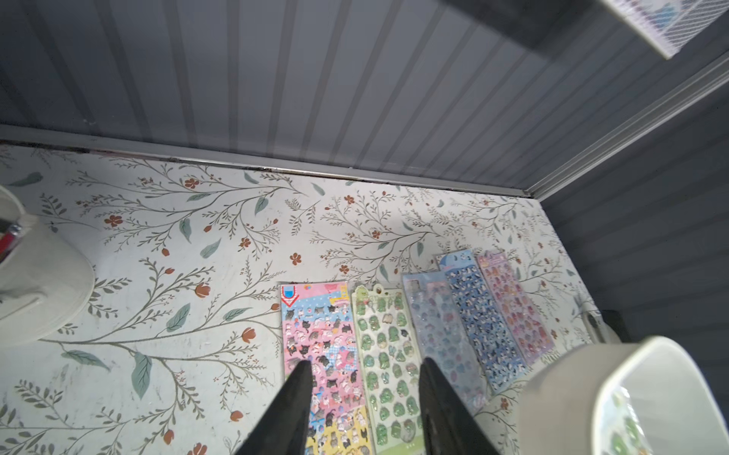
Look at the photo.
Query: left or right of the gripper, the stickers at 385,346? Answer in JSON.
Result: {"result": "right"}
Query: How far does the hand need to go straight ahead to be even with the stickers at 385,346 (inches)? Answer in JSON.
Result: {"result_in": 7.4}
